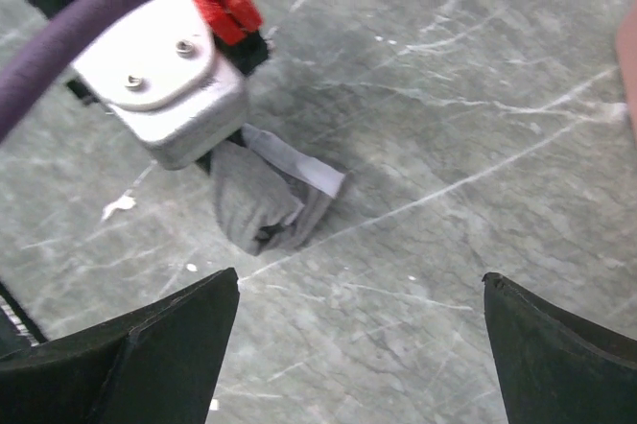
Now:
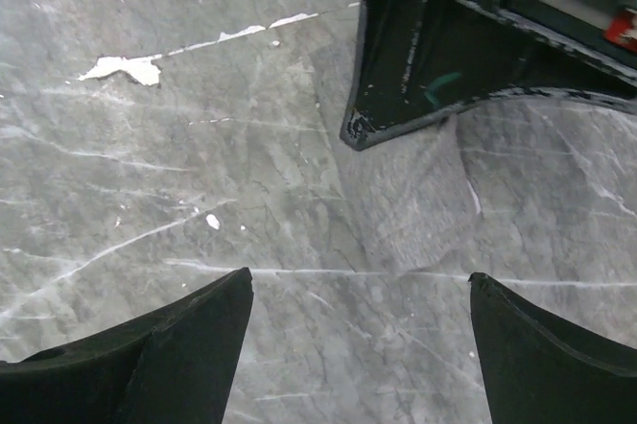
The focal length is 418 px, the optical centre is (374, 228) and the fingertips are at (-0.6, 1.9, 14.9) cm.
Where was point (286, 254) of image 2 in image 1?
[242, 267]
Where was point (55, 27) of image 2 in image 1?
[82, 205]
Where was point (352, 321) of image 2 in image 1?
[306, 293]
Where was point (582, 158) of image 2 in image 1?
[410, 90]
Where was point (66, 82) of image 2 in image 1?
[95, 230]
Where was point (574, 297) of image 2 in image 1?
[473, 191]
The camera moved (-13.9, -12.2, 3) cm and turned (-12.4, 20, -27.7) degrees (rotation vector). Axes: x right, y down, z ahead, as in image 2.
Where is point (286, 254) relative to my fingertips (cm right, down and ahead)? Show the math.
In image 1: (242, 267)
Lens distortion: small
Without the rotation = (242, 267) rotated by (12.4, -20, 27.7) degrees = (74, 56)
Disparity in x = 74 - 286 = -212 px
Pixels from centre = 74 - 374 = -300 px
Depth = (focal length * move right - pixels from centre * move ahead) / disparity = (418 * (-13.9) - (-300) * 3) / (-212) = (-5810.2 - (-900)) / (-212) = -4910.2 / (-212) = 23.2 cm
Right of the camera = (x - centre x) * depth / focal length = (286 - 374) * 23.2 / 418 = -4.9 cm
Down from the camera = (y - centre y) * depth / focal length = (254 - 228) * 23.2 / 418 = 1.4 cm
Offset = (right, down, depth) - fingertips = (-4.9, 1.4, 23.2) - (-0.6, 1.9, 14.9) = (-4.3, -0.5, 8.3) cm
Between the fingers? no
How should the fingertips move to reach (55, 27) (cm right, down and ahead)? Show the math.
In image 1: (82, 205)
Lens distortion: small
Without the rotation = (82, 205) rotated by (12.4, -20, 27.7) degrees = (-159, -172)
Disparity in x = -159 - 55 = -214 px
Pixels from centre = -159 - 374 = -533 px
Depth = (focal length * move right - pixels from centre * move ahead) / disparity = (418 * (-13.9) - (-533) * 3) / (-214) = (-5810.2 - (-1599)) / (-214) = -4211.2 / (-214) = 19.7 cm
Right of the camera ~ -15.3 cm
Down from the camera ~ -9.6 cm
Offset = (right, down, depth) - fingertips = (-15.3, -9.6, 19.7) - (-0.6, 1.9, 14.9) = (-14.7, -11.5, 4.8) cm
Between the fingers? no
